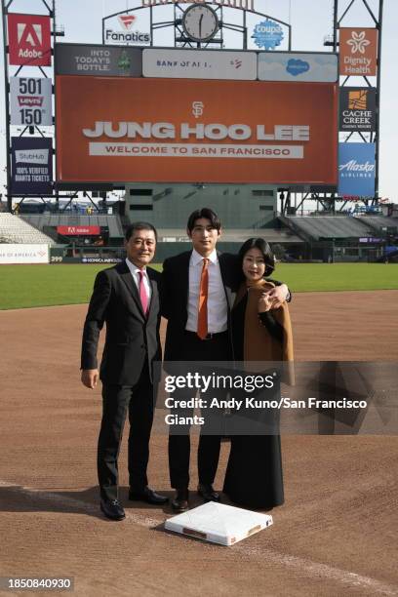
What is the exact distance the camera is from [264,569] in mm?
3285

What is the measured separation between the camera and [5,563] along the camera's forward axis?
3324 millimetres

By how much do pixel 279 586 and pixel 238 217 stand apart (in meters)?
56.9

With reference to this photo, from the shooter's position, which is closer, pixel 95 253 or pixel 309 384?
pixel 309 384

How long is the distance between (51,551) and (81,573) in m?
0.33

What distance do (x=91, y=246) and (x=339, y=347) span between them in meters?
41.6

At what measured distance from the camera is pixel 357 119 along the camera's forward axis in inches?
2420

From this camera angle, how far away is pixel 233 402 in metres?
4.25

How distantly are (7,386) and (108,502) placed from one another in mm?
4193

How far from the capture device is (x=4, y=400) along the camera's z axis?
704 centimetres

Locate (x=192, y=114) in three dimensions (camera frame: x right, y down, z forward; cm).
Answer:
(-58, -1686, 5522)

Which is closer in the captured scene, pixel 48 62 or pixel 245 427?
pixel 245 427

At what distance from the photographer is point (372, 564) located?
131 inches

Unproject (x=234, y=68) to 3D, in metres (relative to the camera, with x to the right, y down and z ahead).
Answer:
(3.26, -21.04, 55.16)

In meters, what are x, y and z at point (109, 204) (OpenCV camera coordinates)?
(-9.38, -9.89, 63.28)

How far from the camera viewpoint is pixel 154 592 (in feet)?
9.96

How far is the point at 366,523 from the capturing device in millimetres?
3848

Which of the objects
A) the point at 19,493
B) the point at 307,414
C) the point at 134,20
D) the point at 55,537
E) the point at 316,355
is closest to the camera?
the point at 55,537

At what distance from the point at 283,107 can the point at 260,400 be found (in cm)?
5558

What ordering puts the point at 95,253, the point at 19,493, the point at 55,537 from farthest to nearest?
the point at 95,253, the point at 19,493, the point at 55,537

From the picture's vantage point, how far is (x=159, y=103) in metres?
54.7

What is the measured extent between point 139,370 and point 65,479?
123 centimetres

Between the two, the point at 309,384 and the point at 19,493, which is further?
the point at 309,384
